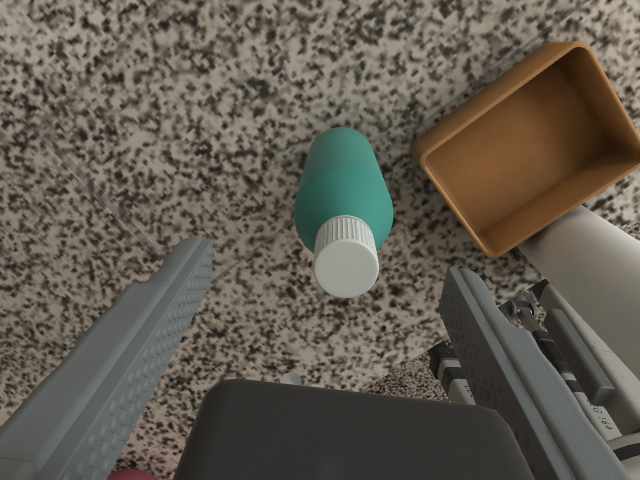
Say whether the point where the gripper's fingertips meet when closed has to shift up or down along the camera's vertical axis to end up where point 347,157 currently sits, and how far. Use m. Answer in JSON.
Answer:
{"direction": "up", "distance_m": 0.061}

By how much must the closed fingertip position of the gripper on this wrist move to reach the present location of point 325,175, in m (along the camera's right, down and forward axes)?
(0.000, -0.046, 0.086)

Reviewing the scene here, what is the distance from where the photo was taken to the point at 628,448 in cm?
48.0

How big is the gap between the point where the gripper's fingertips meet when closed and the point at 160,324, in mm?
68

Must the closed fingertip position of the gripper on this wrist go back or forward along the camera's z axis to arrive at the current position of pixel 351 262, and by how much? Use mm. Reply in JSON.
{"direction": "forward", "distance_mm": 32}

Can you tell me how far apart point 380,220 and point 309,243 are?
0.127ft

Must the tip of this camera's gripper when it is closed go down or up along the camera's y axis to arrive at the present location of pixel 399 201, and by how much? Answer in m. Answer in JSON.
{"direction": "up", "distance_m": 0.047}

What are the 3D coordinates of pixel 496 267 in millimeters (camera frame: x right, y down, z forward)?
(168, 26, 455)

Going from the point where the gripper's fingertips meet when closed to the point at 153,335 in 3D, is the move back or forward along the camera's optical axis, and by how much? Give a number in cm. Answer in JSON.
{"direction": "back", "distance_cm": 5.7}

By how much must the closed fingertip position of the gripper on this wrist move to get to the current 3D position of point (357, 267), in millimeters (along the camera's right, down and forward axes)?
(13, -1, 33)

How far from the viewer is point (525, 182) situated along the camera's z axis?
1.378 feet

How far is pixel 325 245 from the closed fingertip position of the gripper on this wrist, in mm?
33

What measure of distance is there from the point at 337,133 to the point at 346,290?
18.7 centimetres

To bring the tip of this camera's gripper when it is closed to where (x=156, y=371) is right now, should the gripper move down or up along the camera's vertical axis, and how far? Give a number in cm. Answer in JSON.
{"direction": "down", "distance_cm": 2.0}

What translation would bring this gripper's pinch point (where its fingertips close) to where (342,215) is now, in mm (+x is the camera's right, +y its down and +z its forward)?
(8, -24, 57)

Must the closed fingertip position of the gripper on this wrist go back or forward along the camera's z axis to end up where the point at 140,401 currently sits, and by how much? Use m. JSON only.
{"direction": "back", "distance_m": 0.062}

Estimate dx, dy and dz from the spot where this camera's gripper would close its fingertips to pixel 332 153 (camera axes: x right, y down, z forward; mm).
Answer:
(5, -65, 127)

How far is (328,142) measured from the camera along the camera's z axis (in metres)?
0.34

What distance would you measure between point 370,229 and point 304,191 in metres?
0.05

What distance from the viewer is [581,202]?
37.3 centimetres
